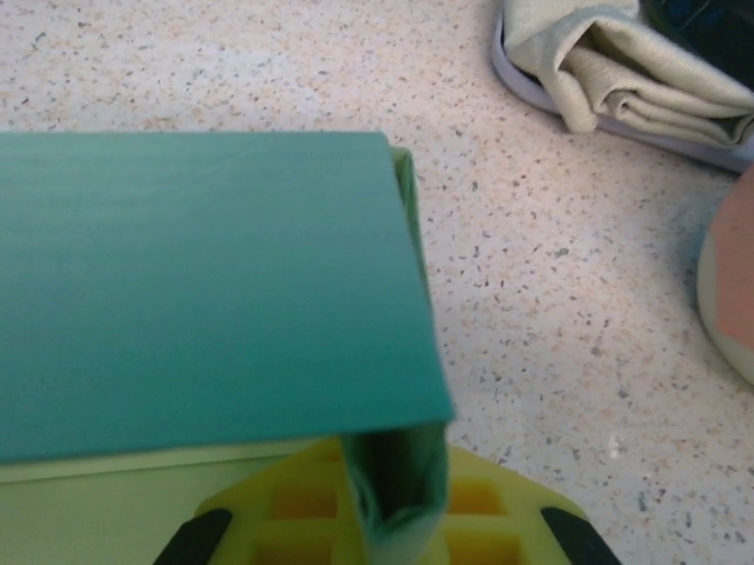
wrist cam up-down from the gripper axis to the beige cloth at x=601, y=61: Up by 7 cm.
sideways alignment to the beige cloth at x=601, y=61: Right by 9 cm.
